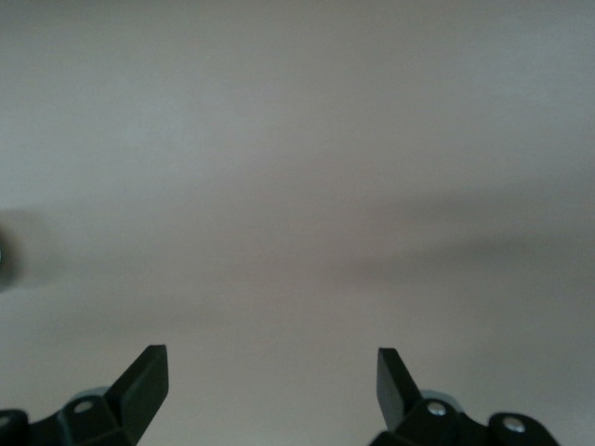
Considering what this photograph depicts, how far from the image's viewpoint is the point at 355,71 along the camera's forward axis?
0.444 metres

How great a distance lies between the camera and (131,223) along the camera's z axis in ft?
1.654

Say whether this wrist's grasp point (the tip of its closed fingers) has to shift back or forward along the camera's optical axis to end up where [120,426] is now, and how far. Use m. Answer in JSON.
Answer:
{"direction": "back", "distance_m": 0.052}

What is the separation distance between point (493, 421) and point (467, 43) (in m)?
0.453

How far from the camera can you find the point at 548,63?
426 millimetres

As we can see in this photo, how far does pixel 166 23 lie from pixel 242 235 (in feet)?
0.941

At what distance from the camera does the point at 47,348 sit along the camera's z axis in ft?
1.816

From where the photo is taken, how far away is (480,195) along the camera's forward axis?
461mm

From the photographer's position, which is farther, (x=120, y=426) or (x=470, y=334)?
(x=470, y=334)

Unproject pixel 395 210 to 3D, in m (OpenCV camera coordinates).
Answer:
(0.126, -0.018, 0.473)

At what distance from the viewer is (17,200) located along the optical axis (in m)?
0.511

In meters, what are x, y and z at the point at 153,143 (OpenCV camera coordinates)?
(-0.196, -0.108, 0.480)

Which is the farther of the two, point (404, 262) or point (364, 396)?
point (364, 396)

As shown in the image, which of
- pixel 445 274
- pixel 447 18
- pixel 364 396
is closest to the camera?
pixel 447 18

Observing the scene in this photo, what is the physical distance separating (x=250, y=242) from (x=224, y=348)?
0.552ft

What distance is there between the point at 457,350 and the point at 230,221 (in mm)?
366

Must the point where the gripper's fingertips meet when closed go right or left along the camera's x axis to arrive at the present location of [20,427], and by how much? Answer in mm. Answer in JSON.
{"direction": "left", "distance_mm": 65}

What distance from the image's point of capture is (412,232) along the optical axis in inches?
18.76

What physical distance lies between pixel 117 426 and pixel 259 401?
1.593 ft

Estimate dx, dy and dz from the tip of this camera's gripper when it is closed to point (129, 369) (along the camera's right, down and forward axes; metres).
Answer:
(-0.050, -0.008, -0.037)

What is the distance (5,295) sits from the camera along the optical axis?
0.541 metres

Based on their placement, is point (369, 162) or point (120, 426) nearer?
point (120, 426)

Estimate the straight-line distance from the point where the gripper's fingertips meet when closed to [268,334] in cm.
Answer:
37.2

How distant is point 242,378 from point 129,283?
218 millimetres

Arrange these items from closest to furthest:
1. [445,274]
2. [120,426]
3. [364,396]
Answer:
[120,426] → [445,274] → [364,396]

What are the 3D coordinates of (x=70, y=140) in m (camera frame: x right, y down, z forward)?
(-0.315, -0.115, 0.488)

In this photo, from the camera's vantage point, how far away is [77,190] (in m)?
0.501
